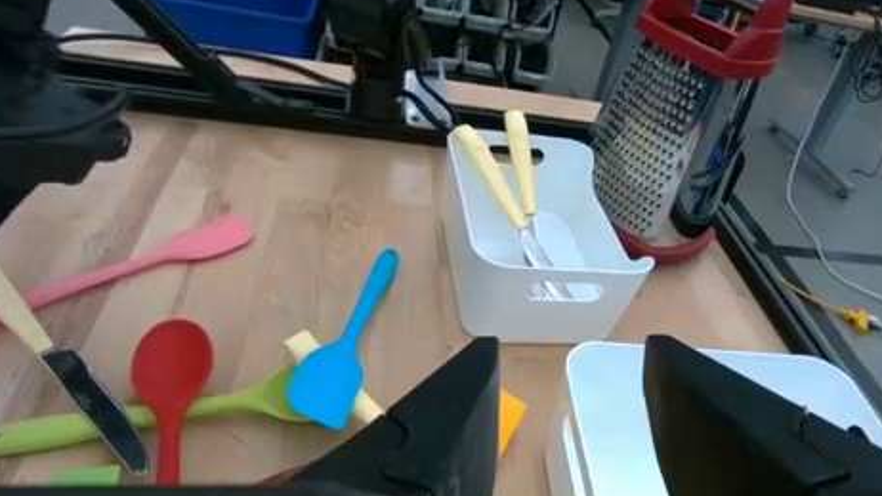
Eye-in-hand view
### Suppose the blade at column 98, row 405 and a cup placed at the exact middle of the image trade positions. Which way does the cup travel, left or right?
left

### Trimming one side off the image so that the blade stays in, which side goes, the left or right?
right

